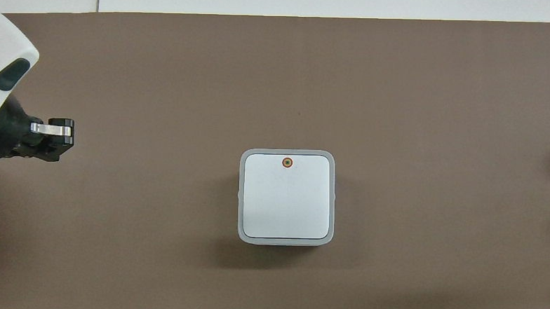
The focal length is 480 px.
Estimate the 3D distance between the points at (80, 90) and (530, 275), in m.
0.893
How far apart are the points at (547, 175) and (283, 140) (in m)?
0.495
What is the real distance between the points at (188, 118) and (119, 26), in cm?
23.0
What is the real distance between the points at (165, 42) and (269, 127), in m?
0.266
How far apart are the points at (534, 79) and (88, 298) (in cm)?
92.2
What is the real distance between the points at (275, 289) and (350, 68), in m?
0.443
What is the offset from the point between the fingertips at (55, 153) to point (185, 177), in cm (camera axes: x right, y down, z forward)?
8.7, 1.3, 30.4
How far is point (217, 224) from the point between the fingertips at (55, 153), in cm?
34.1
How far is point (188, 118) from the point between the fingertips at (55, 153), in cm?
34.2
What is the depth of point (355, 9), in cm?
94.0
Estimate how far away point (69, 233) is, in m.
0.860
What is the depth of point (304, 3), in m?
0.937
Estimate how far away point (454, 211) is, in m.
0.887
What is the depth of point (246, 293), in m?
0.857
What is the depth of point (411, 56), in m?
0.925
